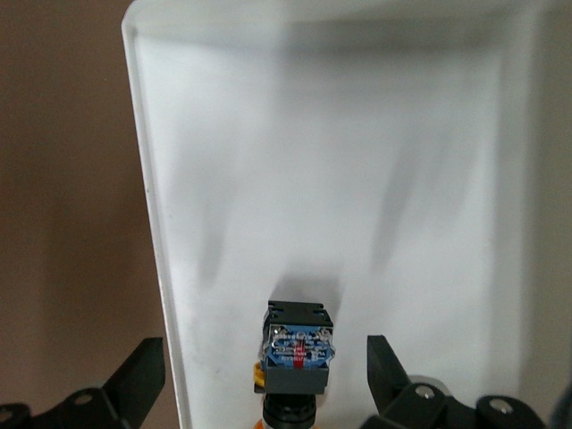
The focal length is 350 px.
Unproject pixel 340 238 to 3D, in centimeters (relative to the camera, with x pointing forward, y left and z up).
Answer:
(19.9, -3.0, -1.3)

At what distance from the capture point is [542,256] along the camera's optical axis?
211 mm

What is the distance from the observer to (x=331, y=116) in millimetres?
186

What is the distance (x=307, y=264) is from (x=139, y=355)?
10.0cm

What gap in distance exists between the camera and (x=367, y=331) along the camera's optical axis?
21.2 cm

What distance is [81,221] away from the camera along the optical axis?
0.626 feet

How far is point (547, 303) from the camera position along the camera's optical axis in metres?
0.216

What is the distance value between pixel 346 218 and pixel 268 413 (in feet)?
0.363

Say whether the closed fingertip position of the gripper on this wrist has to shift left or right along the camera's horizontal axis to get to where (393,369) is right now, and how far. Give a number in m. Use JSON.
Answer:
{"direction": "right", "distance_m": 0.047}

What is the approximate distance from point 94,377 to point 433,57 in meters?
0.270

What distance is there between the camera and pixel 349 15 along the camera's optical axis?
17.6 cm

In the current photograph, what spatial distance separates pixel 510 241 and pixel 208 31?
0.688 ft

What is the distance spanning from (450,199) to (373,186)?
47mm

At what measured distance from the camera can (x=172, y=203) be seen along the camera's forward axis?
18.7 centimetres

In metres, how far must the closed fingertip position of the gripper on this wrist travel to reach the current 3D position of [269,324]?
0.014

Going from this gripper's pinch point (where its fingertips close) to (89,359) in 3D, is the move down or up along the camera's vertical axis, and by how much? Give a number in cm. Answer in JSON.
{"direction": "down", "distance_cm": 2.7}

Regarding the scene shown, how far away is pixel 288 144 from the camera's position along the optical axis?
18.6cm

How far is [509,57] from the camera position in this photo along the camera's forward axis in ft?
0.616

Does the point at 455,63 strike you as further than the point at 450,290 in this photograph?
No

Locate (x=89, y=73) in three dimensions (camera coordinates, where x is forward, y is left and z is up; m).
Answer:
(0.177, 0.102, 0.073)

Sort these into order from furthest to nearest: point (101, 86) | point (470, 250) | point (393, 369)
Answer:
point (470, 250) > point (101, 86) > point (393, 369)

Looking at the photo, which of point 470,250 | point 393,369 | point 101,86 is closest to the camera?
point 393,369

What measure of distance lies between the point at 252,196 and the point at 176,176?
42 millimetres

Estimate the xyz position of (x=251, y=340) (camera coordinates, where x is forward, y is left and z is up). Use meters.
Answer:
(0.206, 0.022, -0.074)

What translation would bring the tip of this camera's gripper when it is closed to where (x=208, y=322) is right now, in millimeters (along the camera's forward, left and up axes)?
(38, 36, -2)

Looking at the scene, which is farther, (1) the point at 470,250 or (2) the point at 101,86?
(1) the point at 470,250
